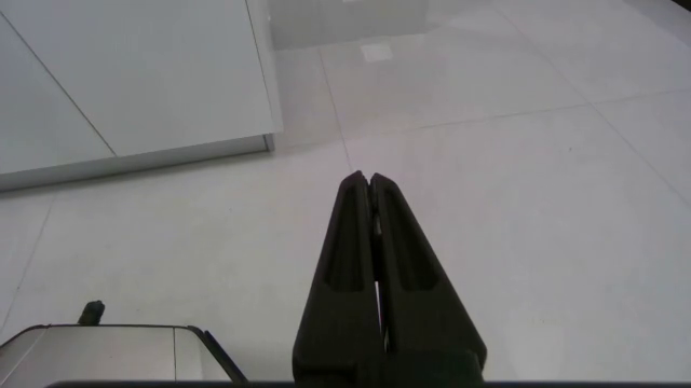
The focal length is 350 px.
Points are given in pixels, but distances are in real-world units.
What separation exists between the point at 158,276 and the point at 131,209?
212 millimetres

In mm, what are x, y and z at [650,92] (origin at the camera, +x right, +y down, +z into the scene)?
(889, -300, 997)

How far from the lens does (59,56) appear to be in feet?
2.119

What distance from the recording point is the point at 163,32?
25.44 inches

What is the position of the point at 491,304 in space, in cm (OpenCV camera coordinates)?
(28.9, 21.1, 67.5)

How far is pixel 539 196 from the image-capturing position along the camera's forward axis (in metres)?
0.810

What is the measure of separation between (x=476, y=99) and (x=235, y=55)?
68.0 centimetres

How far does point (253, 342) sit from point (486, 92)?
36.05 inches

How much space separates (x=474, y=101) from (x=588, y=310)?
2.011ft

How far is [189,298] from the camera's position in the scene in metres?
0.722

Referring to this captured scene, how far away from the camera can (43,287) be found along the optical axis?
2.468 feet

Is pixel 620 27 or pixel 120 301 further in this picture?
pixel 620 27

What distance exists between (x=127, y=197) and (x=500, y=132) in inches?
38.52

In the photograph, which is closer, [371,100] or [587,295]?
[587,295]

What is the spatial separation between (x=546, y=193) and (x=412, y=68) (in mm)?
569

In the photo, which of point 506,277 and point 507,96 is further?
point 507,96

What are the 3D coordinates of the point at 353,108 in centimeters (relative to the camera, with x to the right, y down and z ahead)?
(3.3, -25.5, 102.4)

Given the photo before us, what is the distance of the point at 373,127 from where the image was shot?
3.181 ft

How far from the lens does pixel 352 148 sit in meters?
0.930

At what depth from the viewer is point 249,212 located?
830 millimetres

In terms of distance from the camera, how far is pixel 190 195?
869 millimetres
